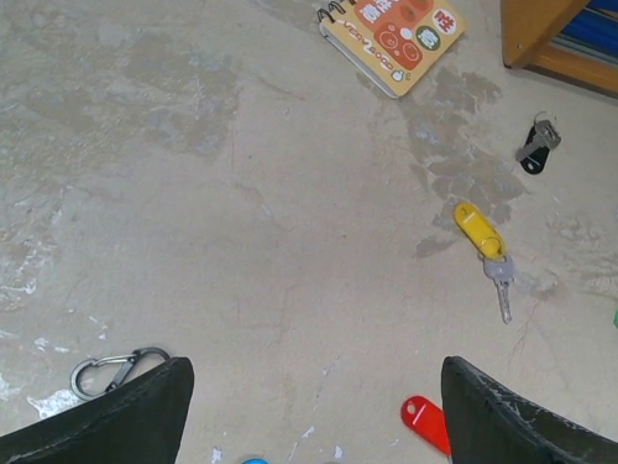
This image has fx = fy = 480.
One statement says the red-tagged key at column 423, row 416 is right of the image centre; another says it is left. Which should be accepted, the first or the second?
the first
Looking through the wrist camera, on which side of the gripper would you not find the red-tagged key at column 423, row 416: left or right?
left
